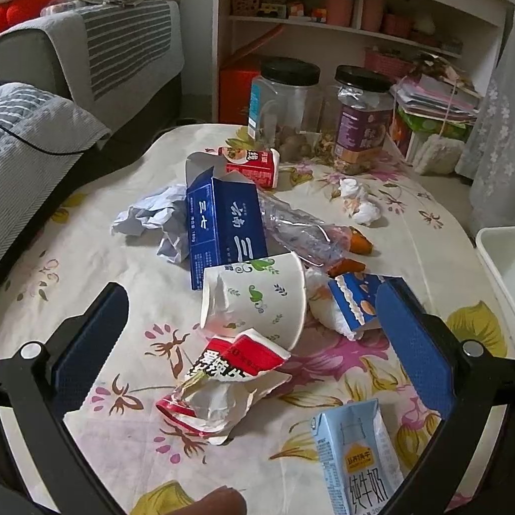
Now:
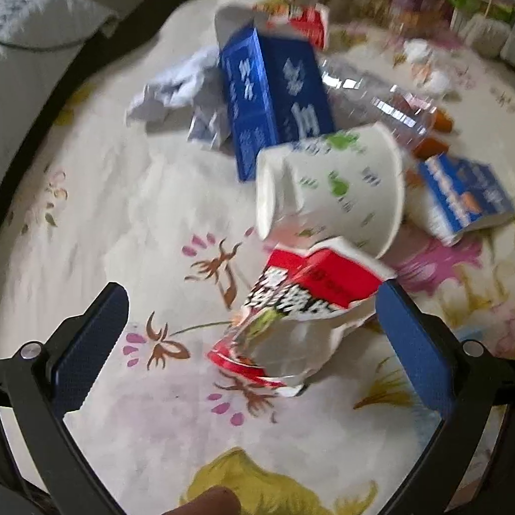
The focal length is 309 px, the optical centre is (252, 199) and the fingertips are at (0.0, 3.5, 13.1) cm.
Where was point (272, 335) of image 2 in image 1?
[201, 389]
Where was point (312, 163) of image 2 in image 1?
[237, 279]
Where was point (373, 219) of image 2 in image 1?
[281, 320]
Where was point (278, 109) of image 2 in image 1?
[223, 239]
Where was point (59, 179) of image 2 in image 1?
[52, 265]
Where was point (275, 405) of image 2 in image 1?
[205, 450]
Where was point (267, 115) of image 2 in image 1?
[214, 243]
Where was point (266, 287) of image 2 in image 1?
[203, 363]
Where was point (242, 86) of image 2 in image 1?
[200, 219]
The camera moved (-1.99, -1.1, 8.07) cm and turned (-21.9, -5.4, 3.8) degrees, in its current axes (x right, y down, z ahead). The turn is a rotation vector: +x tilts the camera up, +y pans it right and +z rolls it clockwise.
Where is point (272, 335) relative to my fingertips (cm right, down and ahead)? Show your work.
In image 1: (201, 389)
Lens distortion: too large to triangulate
Depth by eye ≈ 13.8 cm
Right of the camera ≈ 0.9 cm
Down from the camera ≈ 6.5 cm
Offset = (right, down, depth) − fingertips = (0.9, 6.5, 13.8) − (0.0, 3.5, 13.1) = (0.9, 3.0, 0.7) cm
Would the fingertips close on that exact spot? no
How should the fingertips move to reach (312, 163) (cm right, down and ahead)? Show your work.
In image 1: (237, 279)
Lens distortion: small
Without the rotation = (237, 279) rotated by (21.9, 5.4, -3.8) degrees = (268, 159)
Disparity in x = 268 − 312 = -44 px
Pixels from centre = 268 − 252 = 16 px
Depth = (focal length × move right − pixels from centre × move ahead) / disparity = (309 × (-1.99) − 16 × 8.07) / (-44) = (-614.91 − 129.12) / (-44) = -744.03 / (-44) = 16.9 cm
Right of the camera = (x − centre x) × depth / focal length = (312 − 252) × 16.9 / 309 = 3.3 cm
Down from the camera = (y − centre y) × depth / focal length = (163 − 199) × 16.9 / 309 = -2.0 cm
Offset = (right, down, depth) − fingertips = (3.3, -2.0, 16.9) − (0.0, 3.5, 13.1) = (3.3, -5.5, 3.8) cm
Would the fingertips close on that exact spot? no
